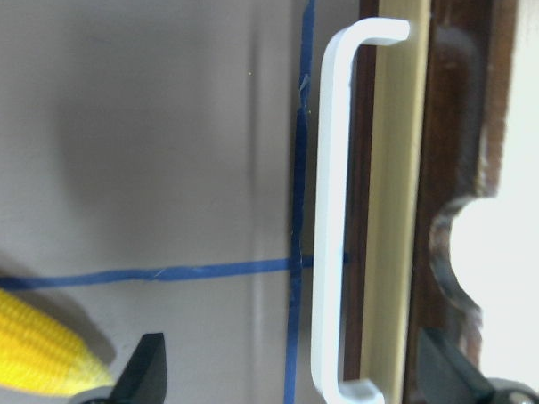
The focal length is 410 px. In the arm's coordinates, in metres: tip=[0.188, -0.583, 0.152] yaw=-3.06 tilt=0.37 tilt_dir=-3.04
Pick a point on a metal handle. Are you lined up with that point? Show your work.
Metal handle: at (370, 30)
Where the gripper would land: (197, 251)
Error right in the picture ≈ 0.041 m
Error up in the picture ≈ 0.120 m
Picture right, in the arm's axes = (cos(yaw), sin(yaw)) = (cos(-3.06), sin(-3.06)) = (-0.997, -0.082)
Picture up, in the arm's axes = (-sin(yaw), cos(yaw)) = (0.082, -0.997)
Move = error right × picture right + error up × picture up = 0.041 × (-0.997, -0.082) + 0.120 × (0.082, -0.997) = (-0.031, -0.123) m
New position = tip + move = (0.188, -0.583) + (-0.031, -0.123) = (0.157, -0.706) m
Distance to move = √((-0.031)² + (-0.123)²) = 0.127 m
Lined up (within 0.02 m)? 0.127 ≥ 0.02, so no
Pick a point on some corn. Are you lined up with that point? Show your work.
Corn: at (20, 351)
Where the gripper would land: (197, 251)
Error right in the picture ≈ -0.111 m
Error up in the picture ≈ -0.036 m
Picture right, in the arm's axes = (cos(yaw), sin(yaw)) = (cos(-3.06), sin(-3.06)) = (-0.997, -0.082)
Picture up, in the arm's axes = (-sin(yaw), cos(yaw)) = (0.082, -0.997)
Move = error right × picture right + error up × picture up = -0.111 × (-0.997, -0.082) + (-0.036) × (0.082, -0.997) = (0.108, 0.045) m
New position = tip + move = (0.188, -0.583) + (0.108, 0.045) = (0.296, -0.538) m
Distance to move = √(0.108² + 0.045²) = 0.117 m
Lined up (within 0.02 m)? 0.117 ≥ 0.02, so no
